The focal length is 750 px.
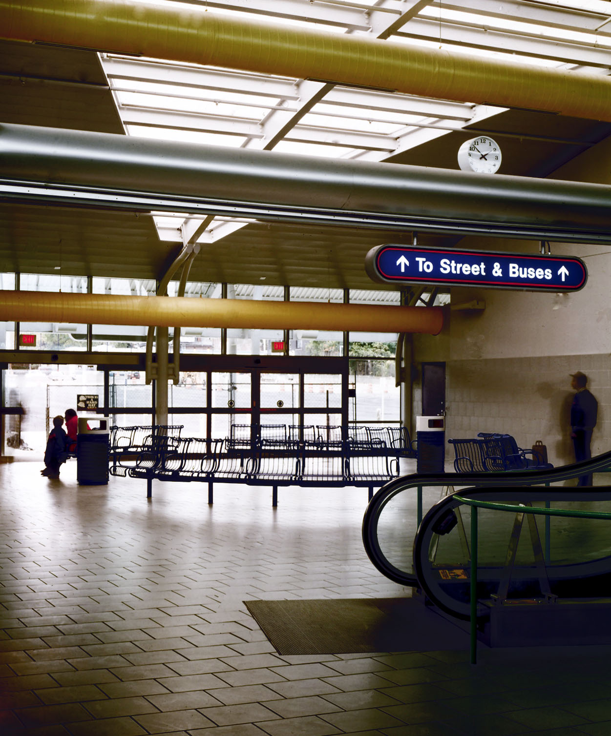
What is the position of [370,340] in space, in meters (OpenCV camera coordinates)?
(1.64, -0.69, 18.86)

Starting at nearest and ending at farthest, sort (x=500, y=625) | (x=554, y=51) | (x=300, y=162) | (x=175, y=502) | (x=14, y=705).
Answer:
(x=14, y=705)
(x=500, y=625)
(x=300, y=162)
(x=554, y=51)
(x=175, y=502)

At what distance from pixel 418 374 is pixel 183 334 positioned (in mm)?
5814

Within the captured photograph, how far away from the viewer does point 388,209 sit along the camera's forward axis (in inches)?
251

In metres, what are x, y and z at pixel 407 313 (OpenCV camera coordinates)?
(2.12, -1.14, 15.62)

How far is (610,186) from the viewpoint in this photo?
7148 mm

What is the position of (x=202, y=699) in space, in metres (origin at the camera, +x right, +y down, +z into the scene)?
(-0.50, 1.63, 3.68)

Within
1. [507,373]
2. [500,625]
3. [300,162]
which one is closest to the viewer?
[500,625]

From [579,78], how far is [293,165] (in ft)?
7.75

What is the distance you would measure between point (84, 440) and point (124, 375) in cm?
464

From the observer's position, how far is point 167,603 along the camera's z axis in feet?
17.7

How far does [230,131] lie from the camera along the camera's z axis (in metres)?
9.34

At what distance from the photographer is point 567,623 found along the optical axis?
4.70m

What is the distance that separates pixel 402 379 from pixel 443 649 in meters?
14.5

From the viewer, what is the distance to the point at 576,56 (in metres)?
7.50

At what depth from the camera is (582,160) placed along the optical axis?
11977 millimetres

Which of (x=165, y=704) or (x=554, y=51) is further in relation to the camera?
(x=554, y=51)

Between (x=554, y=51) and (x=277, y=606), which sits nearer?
(x=277, y=606)

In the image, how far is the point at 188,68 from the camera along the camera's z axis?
772 centimetres

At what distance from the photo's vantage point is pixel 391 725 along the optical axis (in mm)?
3391

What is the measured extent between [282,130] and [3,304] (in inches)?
272

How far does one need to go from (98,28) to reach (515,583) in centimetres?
451

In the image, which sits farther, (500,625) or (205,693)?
(500,625)
